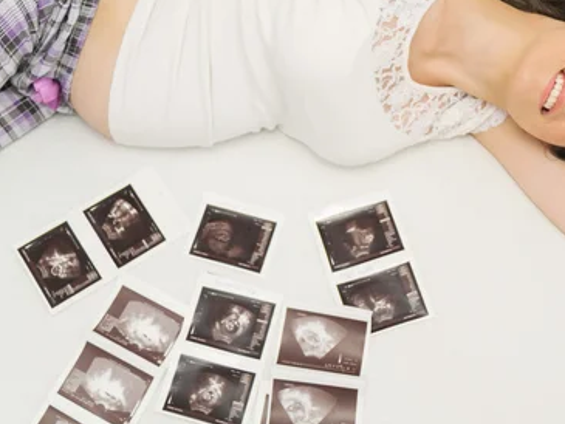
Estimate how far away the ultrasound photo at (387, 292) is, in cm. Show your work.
Opposite edges: (341, 302), (416, 279)
True span ≈ 14.4 cm
Span in the image = √((416 − 341)² + (302 − 279)²) = 78 px
Focal length ≈ 790 px
Distance from the camera = focal length × true span ÷ span in the image = 790 × 14.4 ÷ 78 = 145.8 cm
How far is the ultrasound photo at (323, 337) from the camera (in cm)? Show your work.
Opposite edges: (281, 335), (365, 349)
True span ≈ 15.3 cm
Span in the image = √((365 − 281)² + (349 − 335)²) = 85 px
Distance from the camera = focal length × true span ÷ span in the image = 790 × 15.3 ÷ 85 = 142.2 cm
